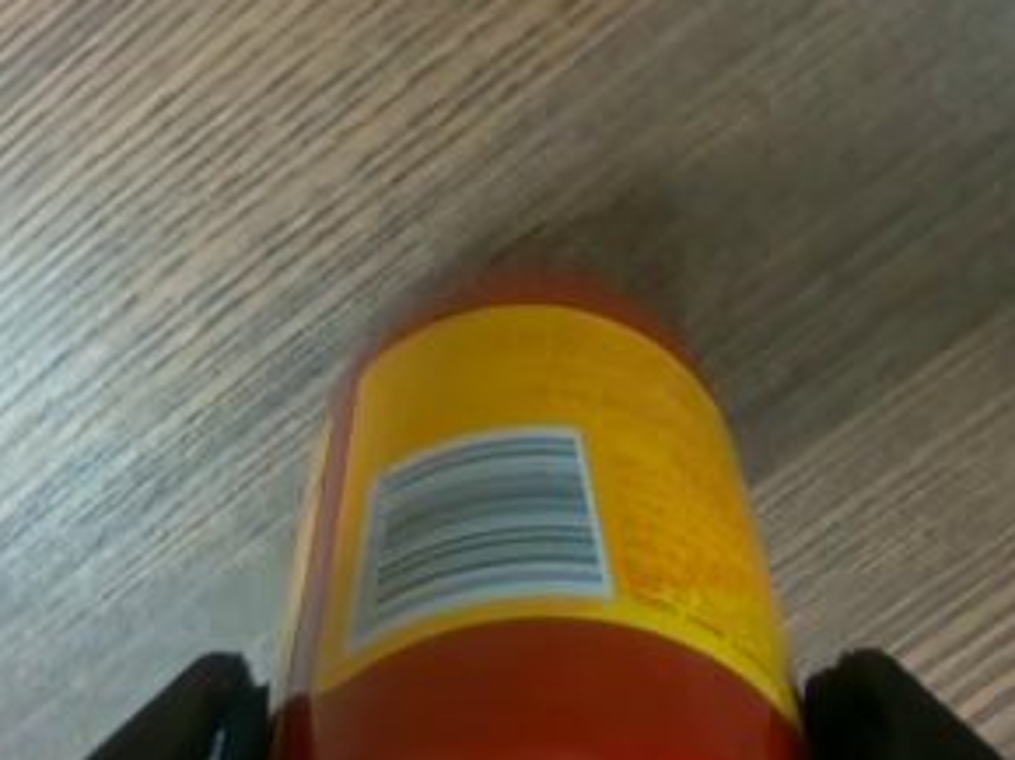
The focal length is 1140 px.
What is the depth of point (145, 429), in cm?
20.1
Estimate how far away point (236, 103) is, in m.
0.190
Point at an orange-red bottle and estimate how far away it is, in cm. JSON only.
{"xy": [540, 740], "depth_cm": 7.5}
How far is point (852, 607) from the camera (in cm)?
21.4
